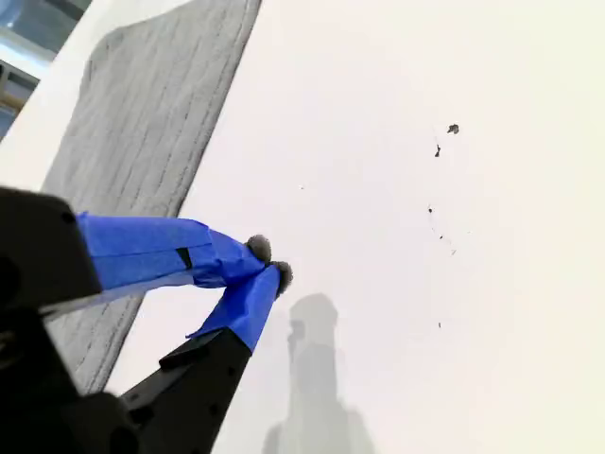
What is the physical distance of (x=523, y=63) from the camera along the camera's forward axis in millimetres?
134

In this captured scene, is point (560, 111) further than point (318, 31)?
No

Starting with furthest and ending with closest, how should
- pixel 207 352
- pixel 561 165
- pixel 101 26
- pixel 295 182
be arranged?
pixel 101 26 > pixel 295 182 > pixel 561 165 > pixel 207 352

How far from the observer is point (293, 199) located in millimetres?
185

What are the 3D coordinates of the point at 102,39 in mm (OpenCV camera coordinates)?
(-252, -232, 532)

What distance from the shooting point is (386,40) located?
0.587ft

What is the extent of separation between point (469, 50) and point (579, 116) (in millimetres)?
48

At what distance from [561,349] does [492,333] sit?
16 millimetres

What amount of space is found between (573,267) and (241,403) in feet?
0.405

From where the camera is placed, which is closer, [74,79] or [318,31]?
[318,31]

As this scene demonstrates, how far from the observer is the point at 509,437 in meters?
0.104

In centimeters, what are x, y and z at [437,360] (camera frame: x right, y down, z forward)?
(3.7, 3.8, 12.1)

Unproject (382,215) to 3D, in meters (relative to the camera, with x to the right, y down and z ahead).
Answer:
(0.027, -0.004, 0.151)

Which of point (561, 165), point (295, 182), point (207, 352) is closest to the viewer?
point (207, 352)

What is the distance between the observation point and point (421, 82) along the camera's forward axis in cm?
15.9

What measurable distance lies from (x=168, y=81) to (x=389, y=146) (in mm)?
235

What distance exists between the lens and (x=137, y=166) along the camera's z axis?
0.315 m

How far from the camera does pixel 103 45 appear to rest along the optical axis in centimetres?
51.7

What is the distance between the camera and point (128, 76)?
0.408 metres

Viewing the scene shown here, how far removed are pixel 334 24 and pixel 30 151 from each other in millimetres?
559

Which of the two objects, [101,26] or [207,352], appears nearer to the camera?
[207,352]

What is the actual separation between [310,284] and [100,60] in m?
0.469

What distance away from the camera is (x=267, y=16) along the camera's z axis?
0.839 ft
